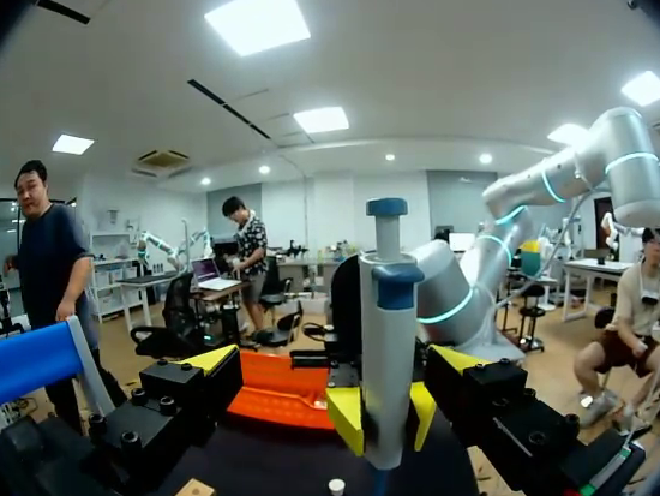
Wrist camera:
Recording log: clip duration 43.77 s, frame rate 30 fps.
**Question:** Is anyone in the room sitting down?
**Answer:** Yes, a person on the right is sitting down.

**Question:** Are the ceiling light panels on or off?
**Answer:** Switched on

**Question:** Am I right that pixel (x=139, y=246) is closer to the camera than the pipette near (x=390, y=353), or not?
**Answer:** No.

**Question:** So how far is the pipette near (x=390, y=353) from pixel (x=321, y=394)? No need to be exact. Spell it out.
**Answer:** Fifty-two centimetres.

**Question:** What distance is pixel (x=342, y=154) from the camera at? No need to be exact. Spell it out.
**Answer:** Four hundred six centimetres.

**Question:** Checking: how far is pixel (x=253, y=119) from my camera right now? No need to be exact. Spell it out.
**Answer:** Two hundred seventy-three centimetres.

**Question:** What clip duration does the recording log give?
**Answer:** 43.77 s

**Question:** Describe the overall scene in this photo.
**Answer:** This is a bright indoor workspace with white walls, desks, chairs and several robot arms. Black gripper parts with yellow tips are in the foreground, around an upright grey device. A few people are standing or sitting around the room.

